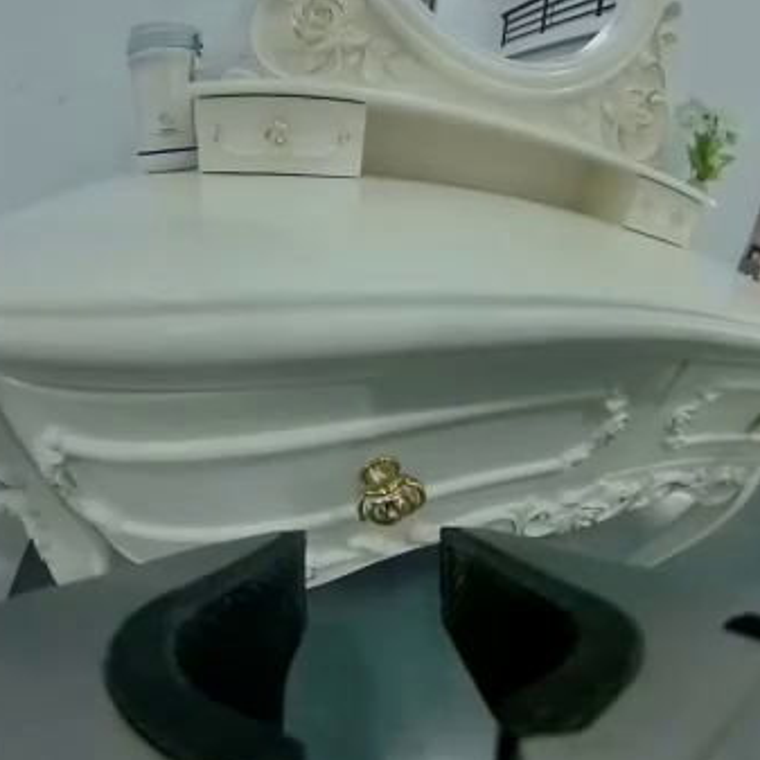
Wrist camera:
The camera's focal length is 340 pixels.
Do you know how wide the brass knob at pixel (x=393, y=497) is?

2.9 centimetres

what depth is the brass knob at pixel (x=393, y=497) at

14.4 centimetres

